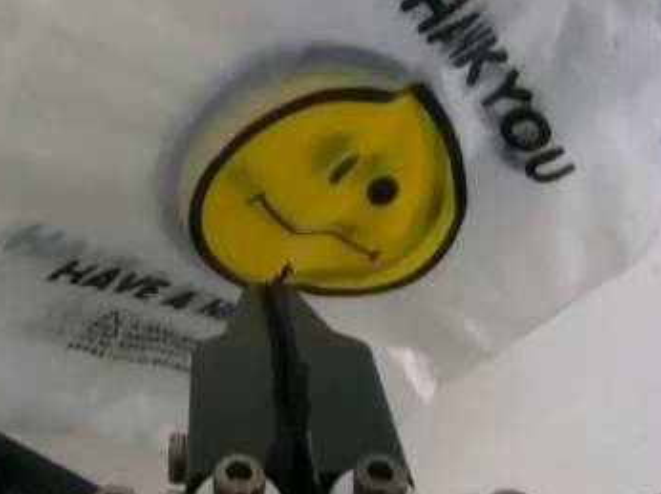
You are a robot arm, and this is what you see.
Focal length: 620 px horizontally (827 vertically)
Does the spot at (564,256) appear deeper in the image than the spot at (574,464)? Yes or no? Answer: no
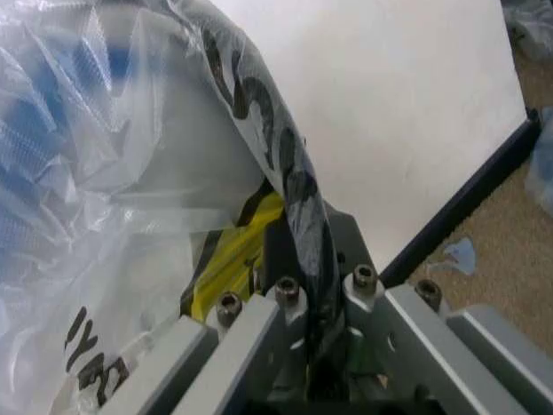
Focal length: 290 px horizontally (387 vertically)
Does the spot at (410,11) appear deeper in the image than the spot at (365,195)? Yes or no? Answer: no
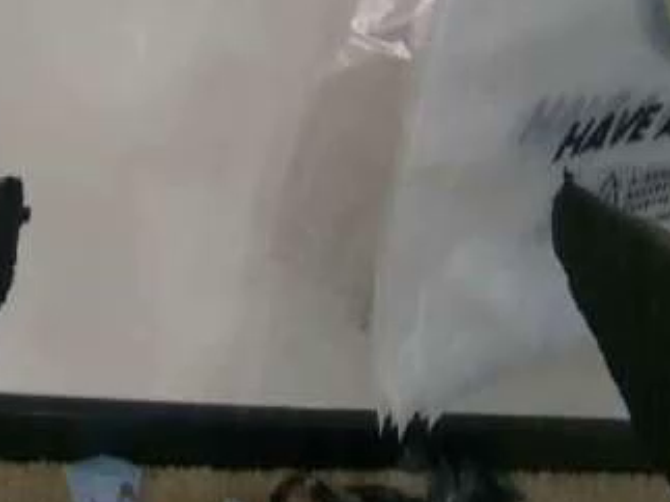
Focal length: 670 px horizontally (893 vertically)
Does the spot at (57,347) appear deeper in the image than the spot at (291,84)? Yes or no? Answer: yes
